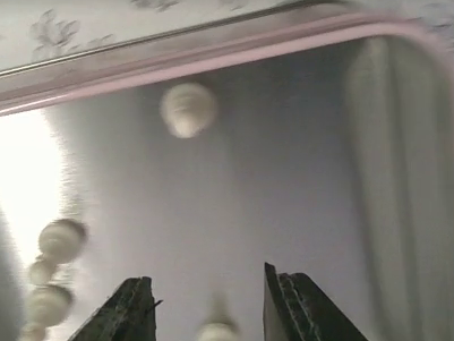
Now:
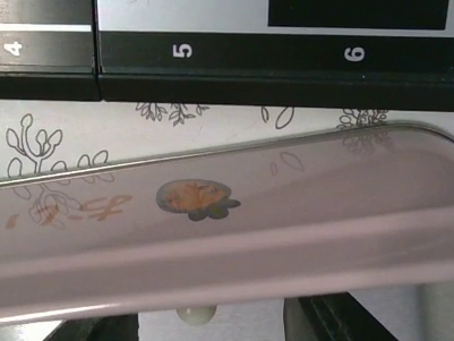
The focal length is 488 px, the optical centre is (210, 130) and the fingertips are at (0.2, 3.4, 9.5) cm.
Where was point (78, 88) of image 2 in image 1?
out of view
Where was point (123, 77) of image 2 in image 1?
out of view
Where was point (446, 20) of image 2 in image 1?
out of view
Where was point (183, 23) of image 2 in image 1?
out of view
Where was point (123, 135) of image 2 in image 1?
[124, 21]
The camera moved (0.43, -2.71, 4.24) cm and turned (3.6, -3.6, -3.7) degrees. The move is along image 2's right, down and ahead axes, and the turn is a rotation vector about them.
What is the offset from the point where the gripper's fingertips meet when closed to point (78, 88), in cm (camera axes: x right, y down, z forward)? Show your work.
Same point in image 1: out of view, so can't triangulate
Estimated depth ~ 9.5 cm
Right of the camera = (x - centre x) * depth / focal length = (78 - 210) * 9.5 / 488 = -2.6 cm
Down from the camera = (y - centre y) * depth / focal length = (88 - 130) * 9.5 / 488 = -0.8 cm
From the fingertips = (right, down, depth) - fingertips = (-2.6, -0.8, 9.5) - (0.2, 3.4, 9.5) = (-2.8, -4.2, 0.0) cm
If I closed now, would that point be between the fingertips? no
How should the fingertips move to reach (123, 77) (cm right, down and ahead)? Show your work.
Same point in image 1: out of view, so can't triangulate
Estimated depth ~ 9.3 cm
Right of the camera = (x - centre x) * depth / focal length = (123 - 210) * 9.3 / 488 = -1.7 cm
Down from the camera = (y - centre y) * depth / focal length = (77 - 130) * 9.3 / 488 = -1.0 cm
From the fingertips = (right, down, depth) - fingertips = (-1.7, -1.0, 9.3) - (0.2, 3.4, 9.5) = (-1.9, -4.4, -0.2) cm
If I closed now, would that point be between the fingertips? no
